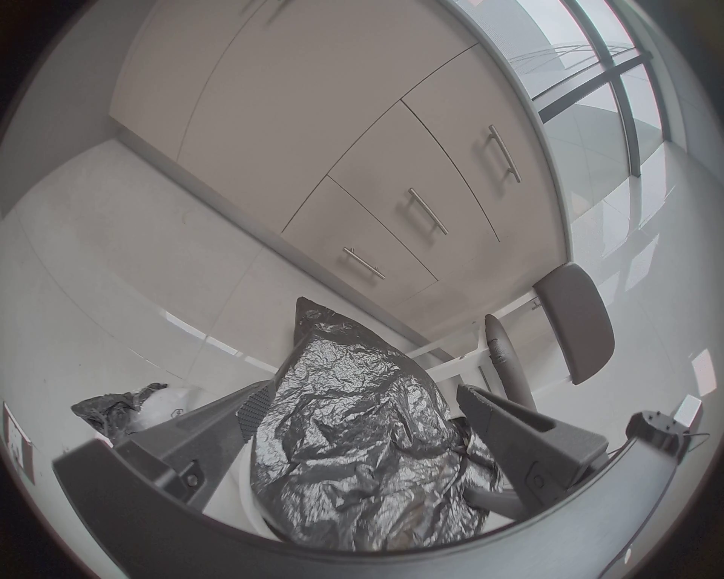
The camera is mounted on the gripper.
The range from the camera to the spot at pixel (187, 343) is 31 centimeters.
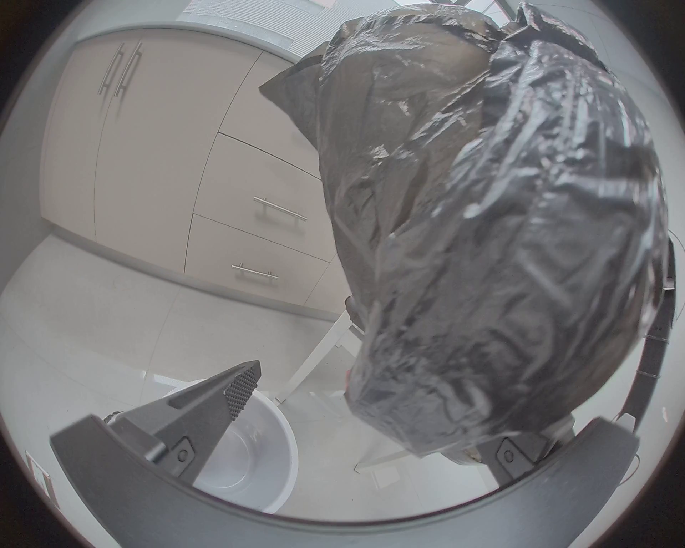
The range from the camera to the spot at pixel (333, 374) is 67 centimeters.
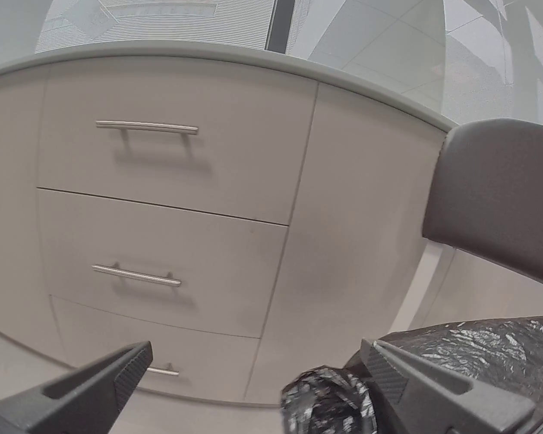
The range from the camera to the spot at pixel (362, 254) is 37 centimeters.
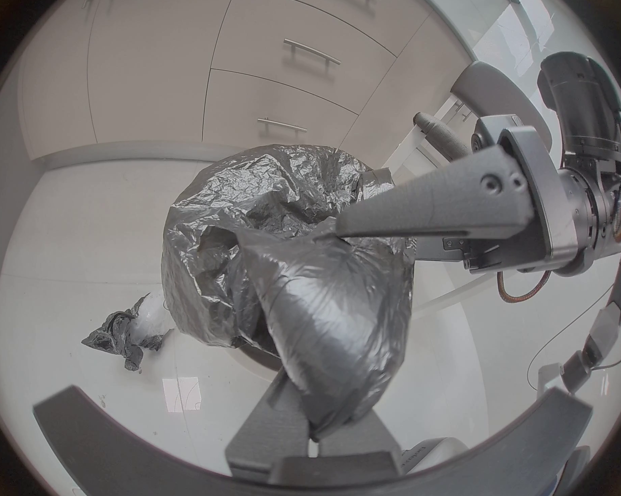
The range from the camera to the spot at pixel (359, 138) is 56 centimeters.
